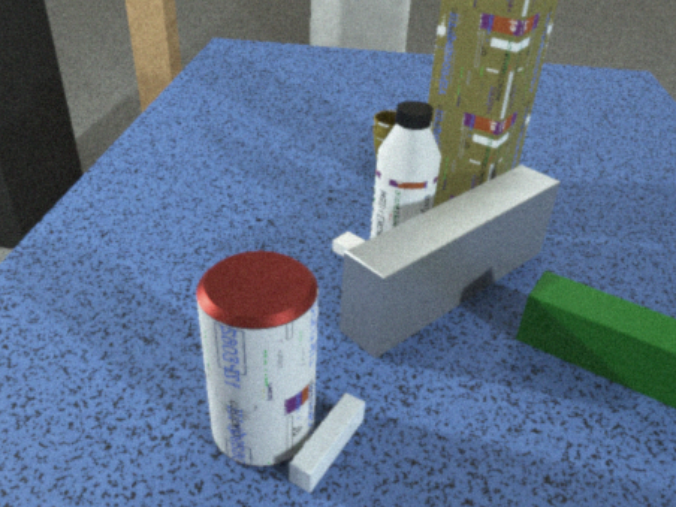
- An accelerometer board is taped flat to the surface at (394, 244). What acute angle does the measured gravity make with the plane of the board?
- 90 degrees
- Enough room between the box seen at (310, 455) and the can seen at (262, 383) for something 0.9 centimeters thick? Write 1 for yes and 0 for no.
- 0
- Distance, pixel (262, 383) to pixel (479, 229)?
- 22.6 centimeters
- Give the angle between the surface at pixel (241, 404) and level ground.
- 90 degrees
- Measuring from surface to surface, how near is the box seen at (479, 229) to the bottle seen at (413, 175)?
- 2.7 centimeters
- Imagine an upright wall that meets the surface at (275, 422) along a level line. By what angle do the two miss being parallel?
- 0 degrees
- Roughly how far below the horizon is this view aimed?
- 35 degrees
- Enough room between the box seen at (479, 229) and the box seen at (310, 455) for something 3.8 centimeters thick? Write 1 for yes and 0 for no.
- 1
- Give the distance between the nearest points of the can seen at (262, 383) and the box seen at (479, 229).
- 6.8 centimeters
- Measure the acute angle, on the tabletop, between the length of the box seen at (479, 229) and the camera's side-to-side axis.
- 42 degrees
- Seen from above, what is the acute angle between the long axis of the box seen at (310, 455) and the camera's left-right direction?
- 59 degrees
